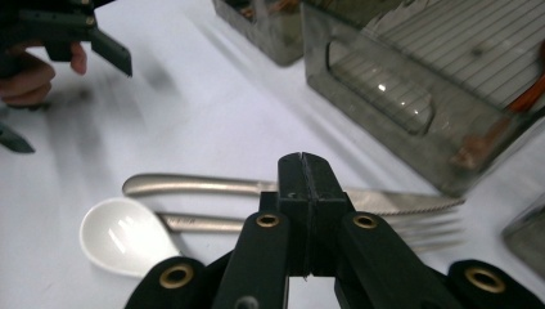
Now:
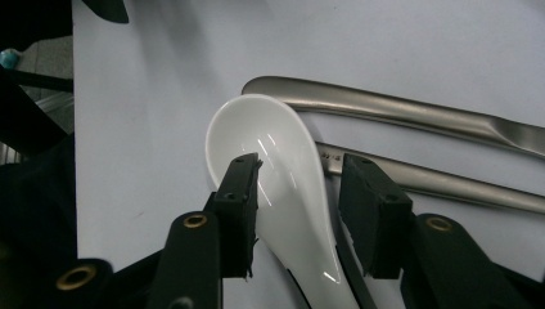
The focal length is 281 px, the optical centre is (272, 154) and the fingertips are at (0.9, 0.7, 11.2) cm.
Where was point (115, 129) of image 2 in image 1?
[32, 227]
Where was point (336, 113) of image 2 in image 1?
[181, 192]
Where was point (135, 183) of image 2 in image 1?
[46, 265]
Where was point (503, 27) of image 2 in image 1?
[275, 125]
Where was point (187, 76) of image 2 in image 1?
[89, 178]
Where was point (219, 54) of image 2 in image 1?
[112, 159]
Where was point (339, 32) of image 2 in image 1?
[188, 137]
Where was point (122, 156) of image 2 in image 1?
[37, 246]
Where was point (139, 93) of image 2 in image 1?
[53, 196]
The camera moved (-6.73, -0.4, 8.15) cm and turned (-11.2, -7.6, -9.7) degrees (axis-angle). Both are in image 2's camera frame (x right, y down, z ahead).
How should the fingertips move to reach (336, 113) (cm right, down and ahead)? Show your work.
In image 1: (181, 192)
Lens distortion: small
Corrected for the turn = (181, 192) rotated by (11.2, 7.6, 9.7) degrees = (221, 124)
Disparity in x = 221 - 336 = -115 px
Pixels from centre = 221 - 272 = -51 px
Depth = (focal length × move right - pixels from centre × move ahead) / disparity = (281 × (-6.73) - (-51) × 8.15) / (-115) = (-1891.13 - (-415.65)) / (-115) = -1475.48 / (-115) = 12.8 cm
Right of the camera = (x - centre x) × depth / focal length = (336 - 272) × 12.8 / 281 = 2.9 cm
Down from the camera = (y - centre y) × depth / focal length = (113 - 154) × 12.8 / 281 = -1.9 cm
From the fingertips = (right, down, depth) - fingertips = (2.9, -1.9, 12.8) - (0.9, 0.7, 11.2) = (2.0, -2.6, 1.6) cm
Between the fingers? no
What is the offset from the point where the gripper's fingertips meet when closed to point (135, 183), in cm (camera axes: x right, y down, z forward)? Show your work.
In image 1: (46, 265)
Lens distortion: small, but the shift is too small to rely on once the turn is undone
Estimated depth ≈ 13.5 cm
Right of the camera = (x - centre x) × depth / focal length = (135 - 272) × 13.5 / 281 = -6.6 cm
Down from the camera = (y - centre y) × depth / focal length = (183 - 154) × 13.5 / 281 = 1.4 cm
From the fingertips = (right, down, depth) - fingertips = (-6.6, 1.4, 13.5) - (0.9, 0.7, 11.2) = (-7.5, 0.7, 2.3) cm
Between the fingers? no
